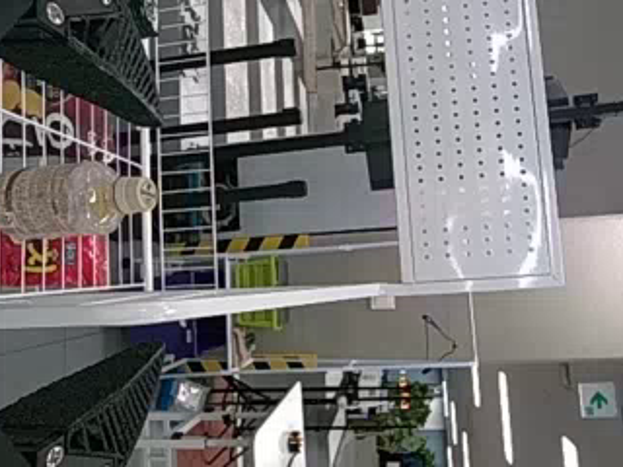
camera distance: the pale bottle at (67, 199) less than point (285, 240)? Yes
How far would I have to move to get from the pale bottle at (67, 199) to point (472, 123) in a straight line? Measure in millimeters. 451mm
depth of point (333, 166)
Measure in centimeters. 225.0cm
